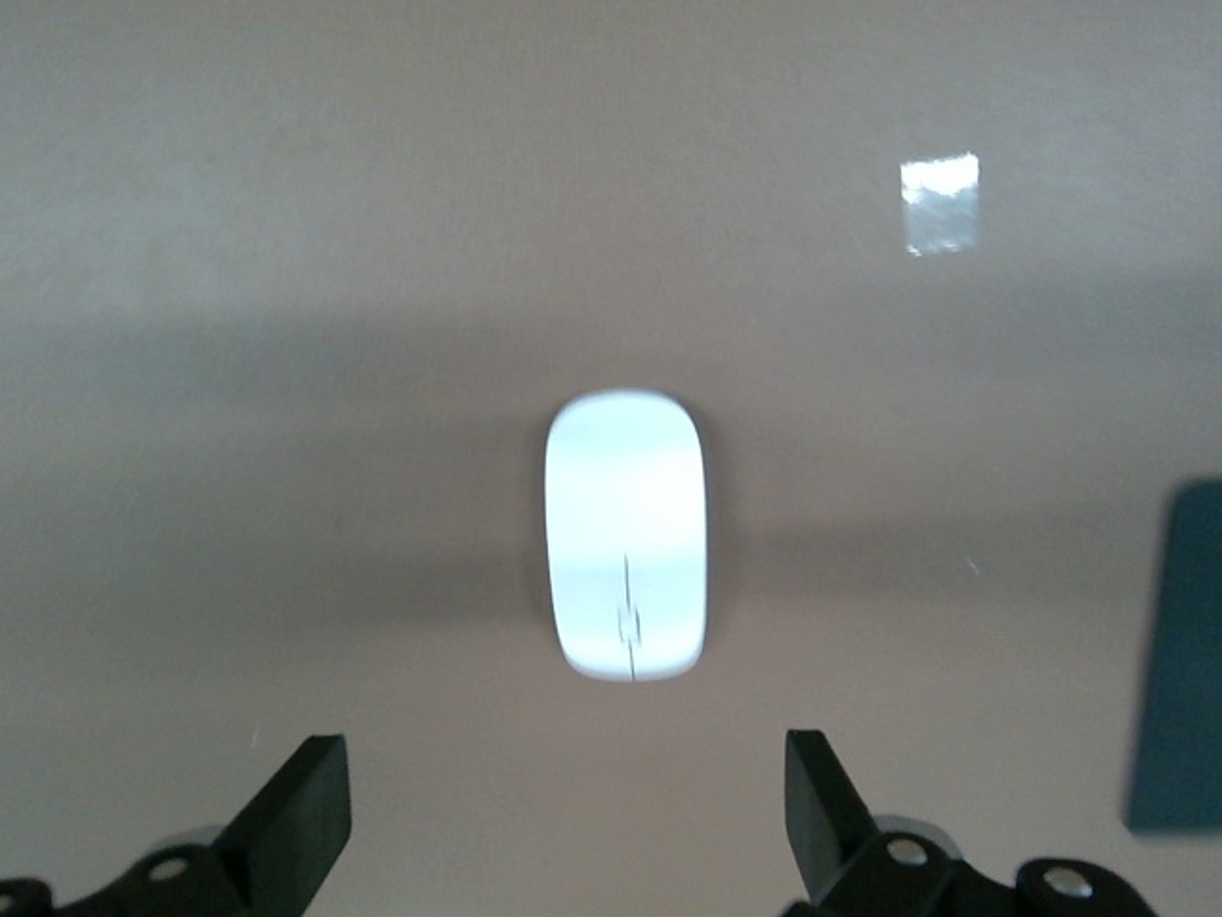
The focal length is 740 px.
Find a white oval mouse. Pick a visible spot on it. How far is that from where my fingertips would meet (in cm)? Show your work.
Where the fingertips would meet: pixel (570, 746), depth ≈ 16.4 cm
White oval mouse: pixel (625, 463), depth ≈ 27.2 cm
Forward = object depth - fingertip depth = 27.2 - 16.4 = 10.8 cm
Right of the fingertips ≈ 1.3 cm
Down from the fingertips ≈ -6.4 cm
Distance = √(forward² + right² + down²) = √(10.8² + 1.3² + (-6.4)²) = 12.6 cm
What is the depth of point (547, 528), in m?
0.28
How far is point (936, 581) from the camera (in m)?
0.29
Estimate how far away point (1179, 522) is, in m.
0.28
